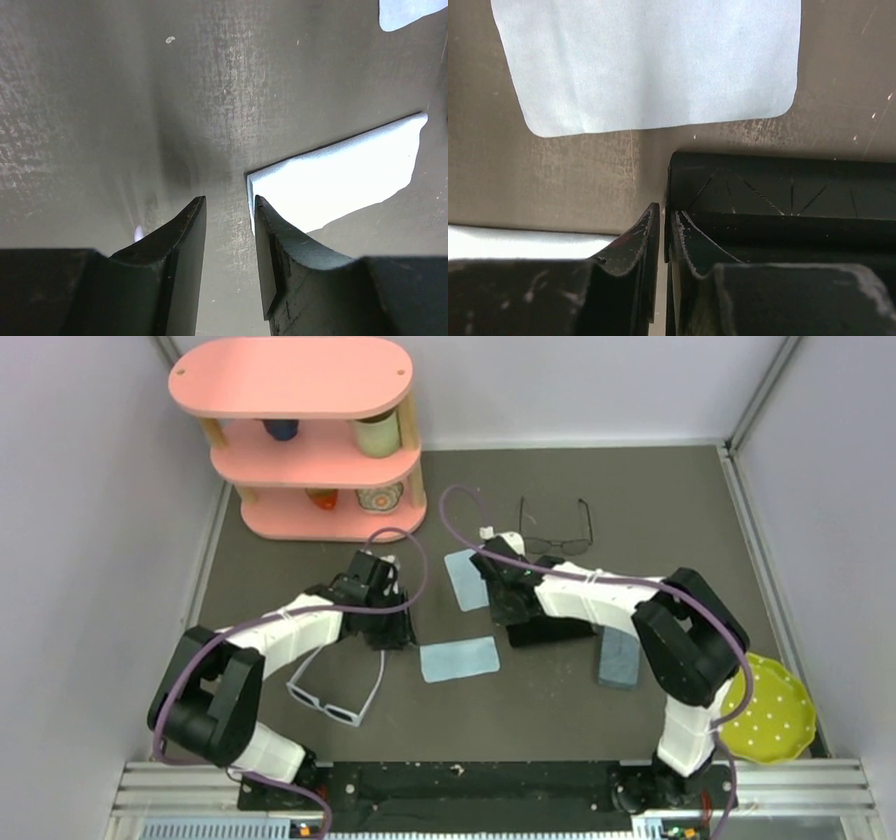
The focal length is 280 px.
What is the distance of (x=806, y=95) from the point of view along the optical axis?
0.135 meters

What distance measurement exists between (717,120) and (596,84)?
0.063 meters

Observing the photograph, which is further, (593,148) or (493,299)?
(593,148)

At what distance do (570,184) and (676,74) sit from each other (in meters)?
0.084

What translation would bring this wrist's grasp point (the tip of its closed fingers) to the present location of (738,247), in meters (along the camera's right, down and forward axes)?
(0.043, 0.025, 0.010)

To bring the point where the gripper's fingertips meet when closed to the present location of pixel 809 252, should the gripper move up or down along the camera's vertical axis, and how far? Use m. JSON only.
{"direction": "down", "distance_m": 0.028}

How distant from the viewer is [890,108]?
0.448ft

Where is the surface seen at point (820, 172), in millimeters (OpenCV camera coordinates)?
(74, 1, 135)

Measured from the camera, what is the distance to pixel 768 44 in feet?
0.419

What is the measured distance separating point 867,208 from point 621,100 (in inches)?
5.32

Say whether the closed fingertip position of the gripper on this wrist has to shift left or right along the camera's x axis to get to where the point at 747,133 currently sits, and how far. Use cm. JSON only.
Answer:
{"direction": "right", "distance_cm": 4.3}

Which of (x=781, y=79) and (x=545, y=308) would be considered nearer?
(x=545, y=308)

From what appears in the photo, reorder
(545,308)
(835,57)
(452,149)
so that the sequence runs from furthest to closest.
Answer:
1. (452,149)
2. (835,57)
3. (545,308)

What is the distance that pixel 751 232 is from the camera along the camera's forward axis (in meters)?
0.160

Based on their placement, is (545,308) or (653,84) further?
(653,84)

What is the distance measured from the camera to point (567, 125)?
0.145m

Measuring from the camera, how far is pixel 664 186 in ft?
0.510

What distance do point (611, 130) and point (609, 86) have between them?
22 mm

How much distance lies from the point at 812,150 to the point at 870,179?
0.099 ft

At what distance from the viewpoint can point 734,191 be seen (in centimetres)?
13.8

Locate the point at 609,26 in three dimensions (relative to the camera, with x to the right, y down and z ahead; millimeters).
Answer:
(-29, -67, 127)

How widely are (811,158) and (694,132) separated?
2.53 inches

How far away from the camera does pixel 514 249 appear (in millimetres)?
174

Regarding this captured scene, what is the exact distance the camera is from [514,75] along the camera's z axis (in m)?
0.136

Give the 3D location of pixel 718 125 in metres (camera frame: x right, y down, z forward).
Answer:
(0.024, -0.023, 0.142)

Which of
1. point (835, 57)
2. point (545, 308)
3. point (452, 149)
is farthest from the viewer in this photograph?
point (452, 149)

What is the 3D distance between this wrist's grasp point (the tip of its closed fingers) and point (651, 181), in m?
0.017
